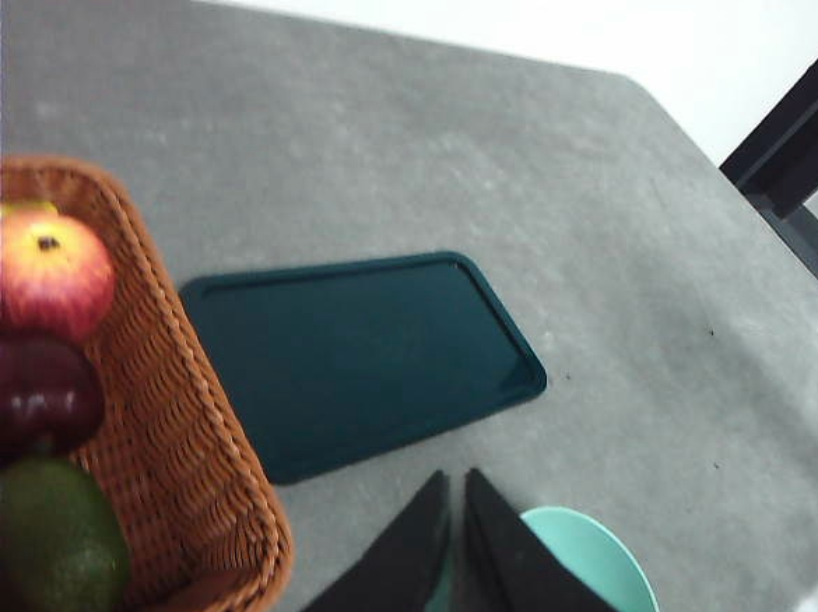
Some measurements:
If x were measured leftward from the right edge, which of the red apple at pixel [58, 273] and the image centre would have the higher x, the object or the centre? Answer: the object
Sliding the camera sideways to get the red apple out of the shot quickest, which way should it move, left or right? Answer: right
